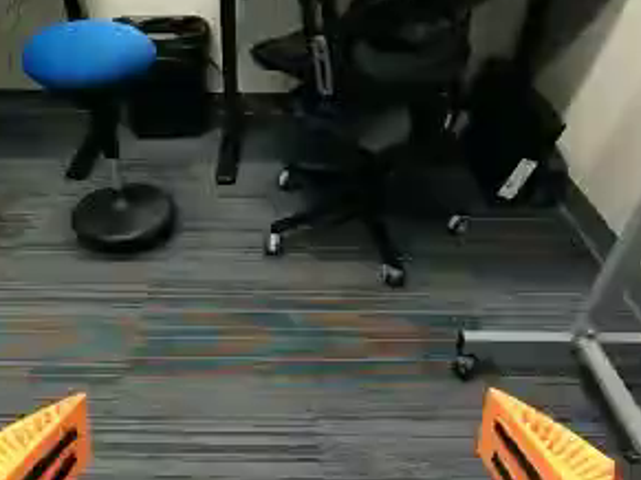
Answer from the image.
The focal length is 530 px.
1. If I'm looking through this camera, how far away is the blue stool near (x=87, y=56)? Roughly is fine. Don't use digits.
One hundred twenty-one centimetres
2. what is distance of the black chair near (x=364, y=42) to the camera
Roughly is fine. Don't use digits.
One hundred twenty-seven centimetres
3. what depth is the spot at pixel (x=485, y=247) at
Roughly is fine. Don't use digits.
One hundred seventy-one centimetres
